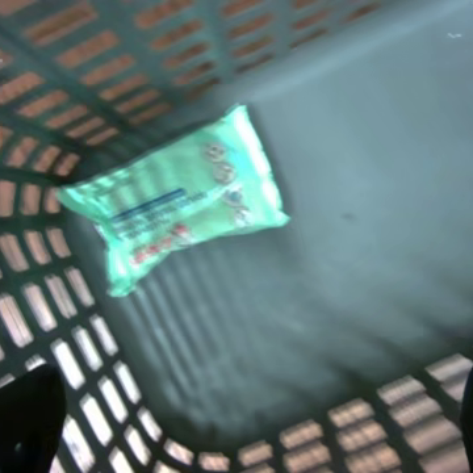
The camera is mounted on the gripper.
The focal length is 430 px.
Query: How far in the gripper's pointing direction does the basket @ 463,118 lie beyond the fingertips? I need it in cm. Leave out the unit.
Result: 22.5
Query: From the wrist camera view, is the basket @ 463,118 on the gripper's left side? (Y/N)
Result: N
